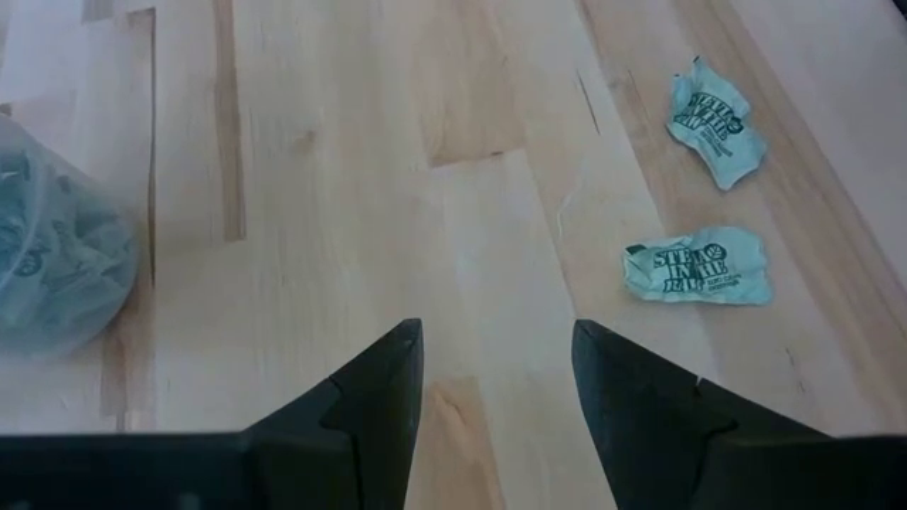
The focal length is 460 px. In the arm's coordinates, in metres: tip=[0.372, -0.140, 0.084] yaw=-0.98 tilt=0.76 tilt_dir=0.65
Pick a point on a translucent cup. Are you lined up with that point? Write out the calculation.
Translucent cup: pixel (67, 240)
Going straight down, the gripper lands at: (495, 384)
Gap right in the picture: about -0.154 m
Gap up in the picture: about 0.045 m
Picture right, in the arm's axes = (cos(yaw), sin(yaw)) = (cos(-0.98), sin(-0.98)) = (0.557, -0.830)
Picture up, in the arm's axes = (-sin(yaw), cos(yaw)) = (0.830, 0.557)
Move = gap right * picture right + gap up * picture up = -0.154 * (0.557, -0.830) + 0.045 * (0.830, 0.557) = (-0.048, 0.153) m
Target = tip + move = (0.372, -0.140) + (-0.048, 0.153) = (0.324, 0.013) m
Length of the move = sqrt((-0.048)^2 + 0.153^2) = 0.160 m
Lined up (within 0.02 m)? 0.160 >= 0.02, so no
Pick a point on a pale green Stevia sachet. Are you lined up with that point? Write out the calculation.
Pale green Stevia sachet: pixel (703, 267)
Going straight down, the gripper lands at: (495, 384)
Gap right in the picture: about 0.082 m
Gap up in the picture: about 0.041 m
Picture right, in the arm's axes = (cos(yaw), sin(yaw)) = (cos(-0.98), sin(-0.98)) = (0.557, -0.830)
Picture up, in the arm's axes = (-sin(yaw), cos(yaw)) = (0.830, 0.557)
Move = gap right * picture right + gap up * picture up = 0.082 * (0.557, -0.830) + 0.041 * (0.830, 0.557) = (0.080, -0.045) m
Target = tip + move = (0.372, -0.140) + (0.080, -0.045) = (0.452, -0.185) m
Length of the move = sqrt(0.080^2 + (-0.045)^2) = 0.092 m
Lined up (within 0.02 m)? 0.092 >= 0.02, so no
